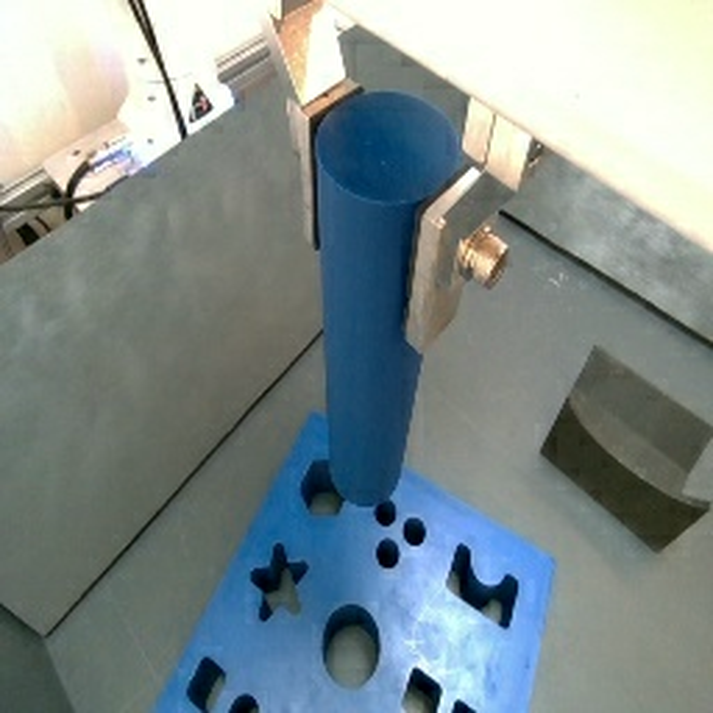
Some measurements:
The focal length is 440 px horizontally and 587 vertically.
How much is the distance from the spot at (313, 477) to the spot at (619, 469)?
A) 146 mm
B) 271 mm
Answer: B)
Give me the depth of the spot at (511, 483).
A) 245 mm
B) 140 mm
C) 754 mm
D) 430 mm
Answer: D)
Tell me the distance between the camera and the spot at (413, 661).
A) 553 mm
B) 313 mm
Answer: B)
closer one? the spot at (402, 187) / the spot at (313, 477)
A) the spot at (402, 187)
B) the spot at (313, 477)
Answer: A)
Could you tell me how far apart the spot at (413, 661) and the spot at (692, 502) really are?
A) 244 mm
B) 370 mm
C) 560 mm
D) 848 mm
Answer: A)
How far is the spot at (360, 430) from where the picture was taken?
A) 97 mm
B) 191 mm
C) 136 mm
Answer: B)
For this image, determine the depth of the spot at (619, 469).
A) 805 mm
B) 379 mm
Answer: B)
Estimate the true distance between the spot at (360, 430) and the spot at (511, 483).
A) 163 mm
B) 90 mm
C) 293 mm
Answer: C)
